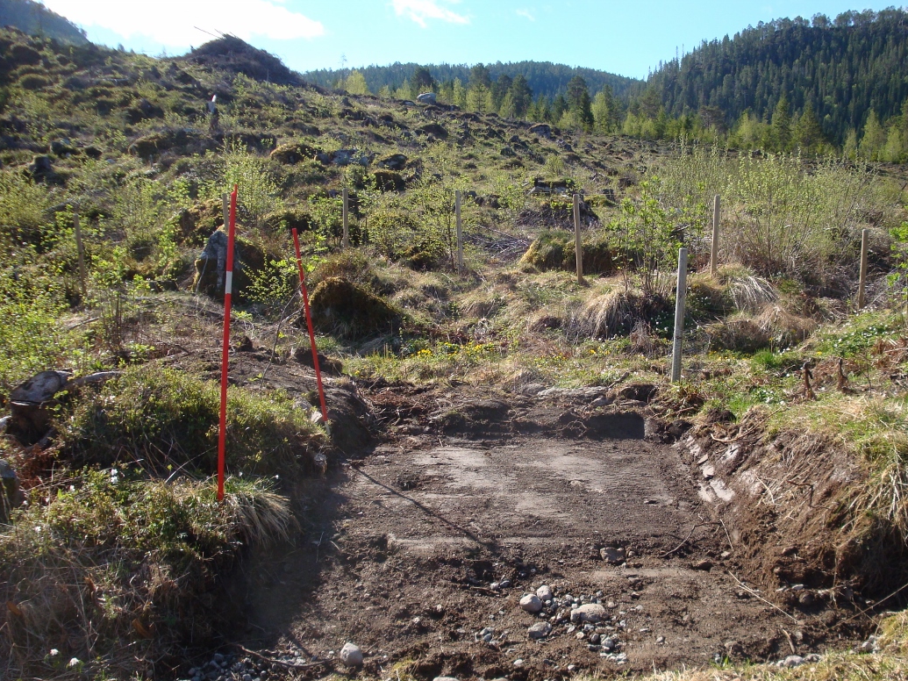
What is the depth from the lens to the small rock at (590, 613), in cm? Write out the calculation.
Edge pixels: (570, 613), (609, 612)
Real size parallel to the image plane ~ 21.8 cm
Apparent size = sqrt((609 - 570)**2 + (613 - 612)**2) = 39 px
Focal length ~ 670 px
Distance = focal length * real size / apparent size = 670 * 21.8 / 39 = 374.5 cm
